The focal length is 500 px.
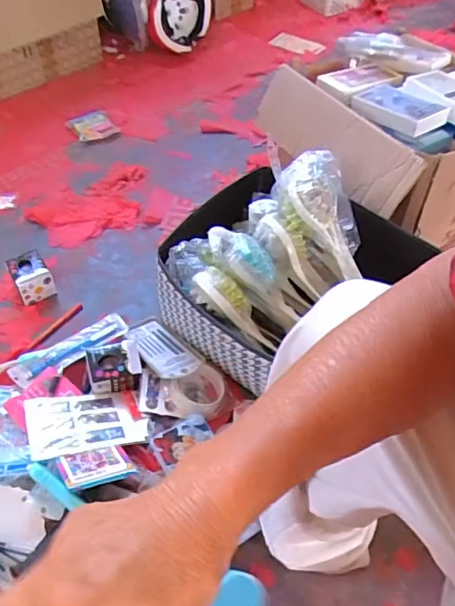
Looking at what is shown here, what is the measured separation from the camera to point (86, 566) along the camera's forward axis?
216 mm

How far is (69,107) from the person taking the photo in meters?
1.303

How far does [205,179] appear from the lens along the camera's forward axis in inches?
45.49

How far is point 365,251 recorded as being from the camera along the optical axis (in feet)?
2.760

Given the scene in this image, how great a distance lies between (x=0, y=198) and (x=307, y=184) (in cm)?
70.3

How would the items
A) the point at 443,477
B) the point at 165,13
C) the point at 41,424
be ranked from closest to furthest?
the point at 443,477 → the point at 41,424 → the point at 165,13

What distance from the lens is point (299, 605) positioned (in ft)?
2.149

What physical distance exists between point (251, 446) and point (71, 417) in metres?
0.532

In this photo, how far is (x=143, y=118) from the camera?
125.5 centimetres

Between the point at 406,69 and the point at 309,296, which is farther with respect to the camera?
the point at 406,69

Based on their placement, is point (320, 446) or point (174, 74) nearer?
point (320, 446)

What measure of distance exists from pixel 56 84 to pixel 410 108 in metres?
0.905

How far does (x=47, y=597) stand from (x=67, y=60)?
1527 mm

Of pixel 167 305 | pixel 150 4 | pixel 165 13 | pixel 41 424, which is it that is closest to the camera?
pixel 41 424

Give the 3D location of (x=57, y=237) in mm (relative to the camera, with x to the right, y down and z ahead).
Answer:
(-355, -138, 1015)

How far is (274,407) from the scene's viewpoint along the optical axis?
0.274m

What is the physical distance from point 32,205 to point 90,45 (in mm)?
661

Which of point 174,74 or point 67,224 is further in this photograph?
point 174,74

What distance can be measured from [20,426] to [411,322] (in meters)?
0.629

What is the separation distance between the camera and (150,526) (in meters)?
0.231

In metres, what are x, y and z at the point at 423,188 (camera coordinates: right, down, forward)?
(0.301, -0.178, 0.810)

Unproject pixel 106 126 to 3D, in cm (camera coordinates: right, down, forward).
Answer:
(-30.5, -44.4, 122.8)

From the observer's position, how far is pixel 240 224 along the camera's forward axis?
893mm
